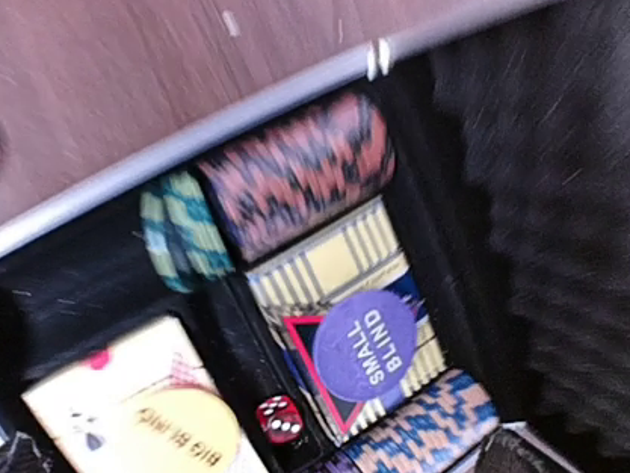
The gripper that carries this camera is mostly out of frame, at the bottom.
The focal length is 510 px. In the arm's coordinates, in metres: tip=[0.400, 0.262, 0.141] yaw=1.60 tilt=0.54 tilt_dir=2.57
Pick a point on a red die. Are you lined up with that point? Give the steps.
Red die: pixel (280, 419)
Spot straight below the gripper: (178, 348)
Error right in the picture ~ 0.043 m
Error up in the picture ~ -0.038 m
Picture right, in the arm's axes = (cos(yaw), sin(yaw)) = (cos(1.60), sin(1.60)) = (-0.029, 1.000)
Picture up, in the arm's axes = (-sin(yaw), cos(yaw)) = (-1.000, -0.029)
Move = error right * picture right + error up * picture up = 0.043 * (-0.029, 1.000) + (-0.038) * (-1.000, -0.029) = (0.037, 0.044) m
New position = tip + move = (0.400, 0.262) + (0.037, 0.044) = (0.437, 0.306) m
Length of the move = sqrt(0.037**2 + 0.044**2) = 0.057 m
Lined up (within 0.02 m)? 0.057 >= 0.02, so no
